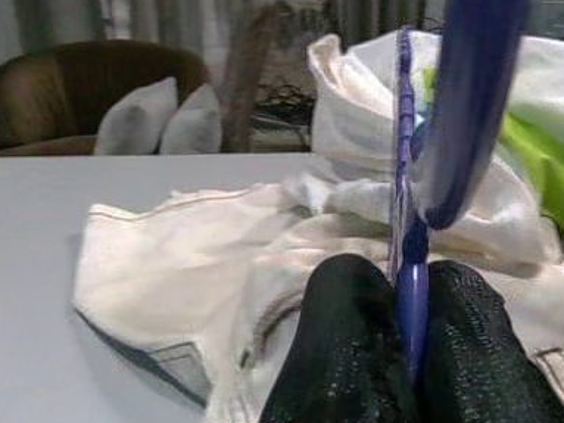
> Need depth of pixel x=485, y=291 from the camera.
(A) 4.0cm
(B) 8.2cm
B
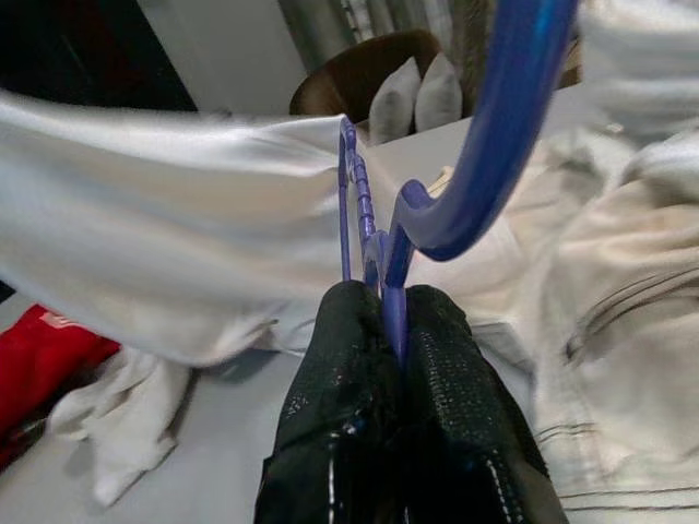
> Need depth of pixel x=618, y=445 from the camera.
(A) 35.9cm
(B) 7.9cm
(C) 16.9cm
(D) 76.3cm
C
